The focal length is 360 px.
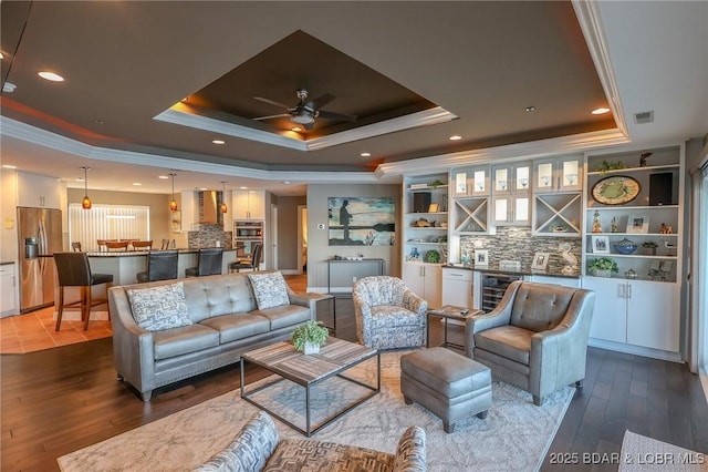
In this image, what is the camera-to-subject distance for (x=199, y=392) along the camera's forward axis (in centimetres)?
332

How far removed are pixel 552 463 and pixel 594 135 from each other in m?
3.66

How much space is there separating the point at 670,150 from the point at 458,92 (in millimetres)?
2969

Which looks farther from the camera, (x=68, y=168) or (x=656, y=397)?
(x=68, y=168)

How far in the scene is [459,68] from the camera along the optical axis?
277 cm

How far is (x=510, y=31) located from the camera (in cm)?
227

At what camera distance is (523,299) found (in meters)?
3.82

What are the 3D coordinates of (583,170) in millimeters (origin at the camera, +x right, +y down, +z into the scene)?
(2948, -845, 4629)

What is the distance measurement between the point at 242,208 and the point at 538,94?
7.55 meters

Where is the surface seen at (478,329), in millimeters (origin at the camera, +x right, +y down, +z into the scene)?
(1245, 935, 3605)

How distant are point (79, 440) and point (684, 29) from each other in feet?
14.5

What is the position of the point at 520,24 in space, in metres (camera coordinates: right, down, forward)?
(1.02, -1.29, 2.20)

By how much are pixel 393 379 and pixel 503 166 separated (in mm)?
3542

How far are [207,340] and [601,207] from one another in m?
4.87

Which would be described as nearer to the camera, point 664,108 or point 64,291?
point 664,108

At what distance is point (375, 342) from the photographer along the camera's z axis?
428cm

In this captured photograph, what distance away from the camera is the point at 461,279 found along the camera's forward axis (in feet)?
18.1

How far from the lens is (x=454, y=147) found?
549cm

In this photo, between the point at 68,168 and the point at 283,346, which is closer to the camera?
the point at 283,346

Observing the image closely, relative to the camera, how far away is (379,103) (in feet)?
14.0

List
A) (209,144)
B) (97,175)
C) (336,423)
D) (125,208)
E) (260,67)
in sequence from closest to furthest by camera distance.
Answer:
(336,423)
(260,67)
(209,144)
(97,175)
(125,208)

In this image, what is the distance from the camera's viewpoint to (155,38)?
2316mm

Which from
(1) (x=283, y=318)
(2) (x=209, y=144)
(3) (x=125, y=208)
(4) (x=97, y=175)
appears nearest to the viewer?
(1) (x=283, y=318)
